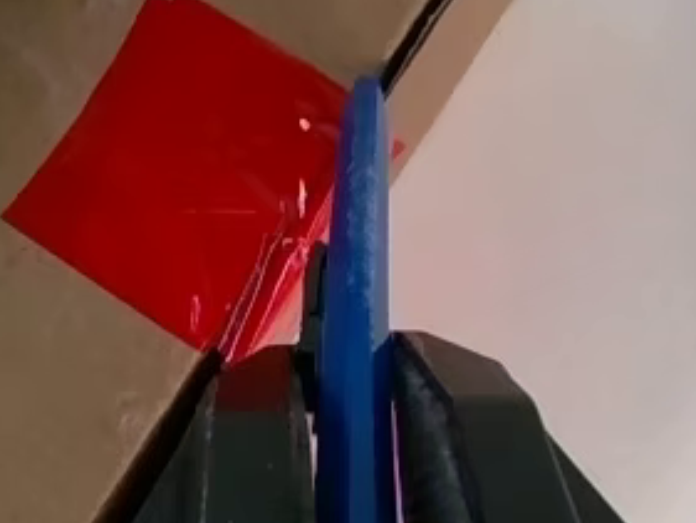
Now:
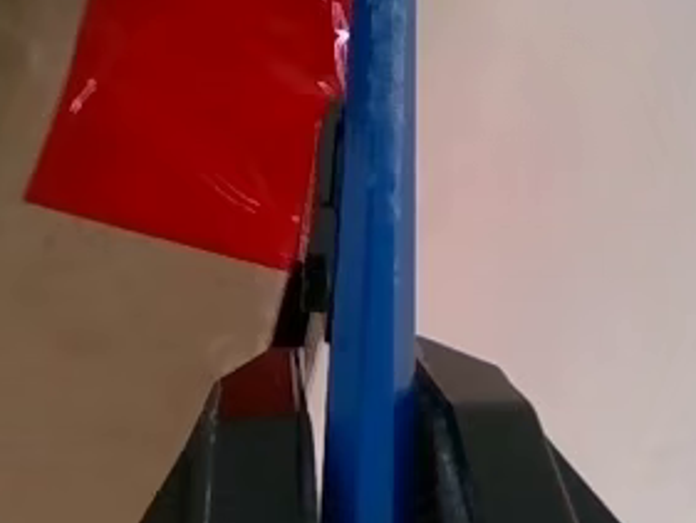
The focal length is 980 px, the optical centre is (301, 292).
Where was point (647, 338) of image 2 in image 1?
[689, 219]
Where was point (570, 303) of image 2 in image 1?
[610, 192]
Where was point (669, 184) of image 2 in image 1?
out of view
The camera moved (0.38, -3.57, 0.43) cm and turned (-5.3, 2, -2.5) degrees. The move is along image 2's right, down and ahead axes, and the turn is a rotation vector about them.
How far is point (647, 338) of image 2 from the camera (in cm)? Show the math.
In image 1: (689, 219)
Lens distortion: small
Corrected for the turn = (689, 219) rotated by (5.3, -2, 2.5) degrees = (658, 145)
Disparity in y = 145 - 338 = -193 px
Pixels from centre = 145 - 292 = -147 px
Depth = (focal length × move down - pixels from centre × move ahead) / disparity = (980 × (-3.57) - (-147) × 0.43) / (-193) = (-3498.6 - (-63.21)) / (-193) = -3435.39 / (-193) = 17.8 cm
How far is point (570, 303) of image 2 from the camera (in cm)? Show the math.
In image 1: (610, 192)
Lens distortion: small
Corrected for the turn = (610, 192) rotated by (5.3, -2, 2.5) degrees = (583, 114)
Disparity in y = 114 - 303 = -189 px
Pixels from centre = 114 - 292 = -178 px
Depth = (focal length × move down - pixels from centre × move ahead) / disparity = (980 × (-3.57) - (-178) × 0.43) / (-189) = (-3498.6 - (-76.54)) / (-189) = -3422.06 / (-189) = 18.1 cm
